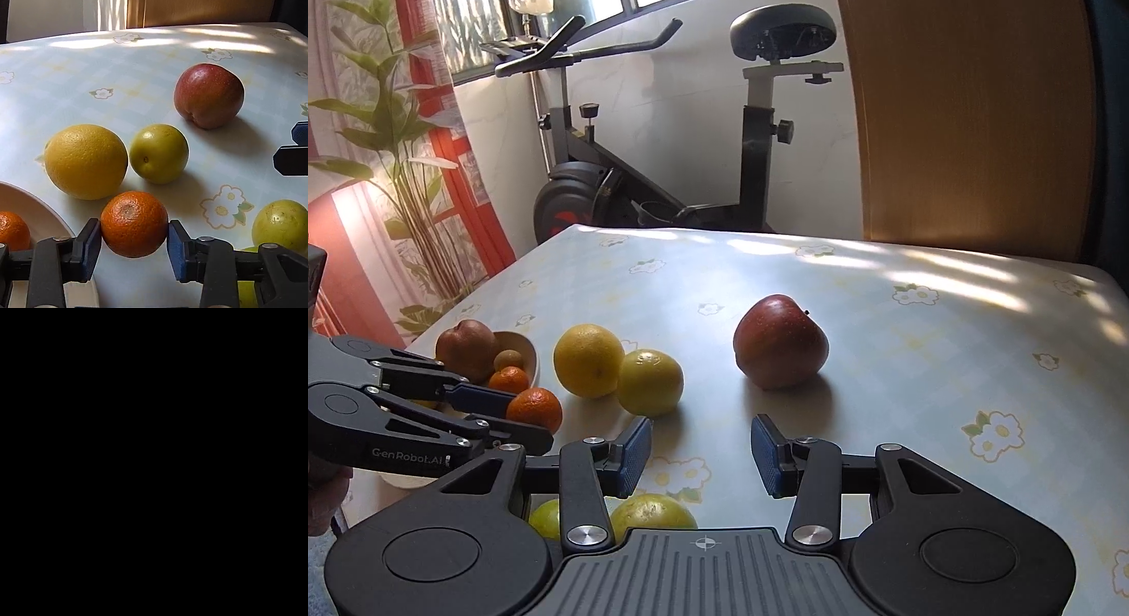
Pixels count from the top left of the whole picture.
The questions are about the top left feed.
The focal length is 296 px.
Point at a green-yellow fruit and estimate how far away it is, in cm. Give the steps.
Location: (158, 153)
Edges: (141, 177), (177, 129)
Span in the image = √((177 - 141)² + (177 - 129)²) = 60 px
Real span ≈ 4.6 cm
Distance = focal length × real span / span in the image = 296 × 4.6 / 60 = 22.7 cm
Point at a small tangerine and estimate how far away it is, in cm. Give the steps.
Location: (133, 224)
Edges: (131, 258), (136, 191)
Span in the image = √((136 - 131)² + (258 - 191)²) = 67 px
Real span ≈ 3.5 cm
Distance = focal length × real span / span in the image = 296 × 3.5 / 67 = 15.5 cm
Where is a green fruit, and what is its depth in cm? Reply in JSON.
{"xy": [283, 226], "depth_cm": 17.5}
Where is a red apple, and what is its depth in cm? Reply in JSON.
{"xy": [208, 96], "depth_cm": 25.7}
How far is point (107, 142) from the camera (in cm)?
20.2
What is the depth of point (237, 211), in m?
0.227
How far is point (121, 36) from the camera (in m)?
0.427
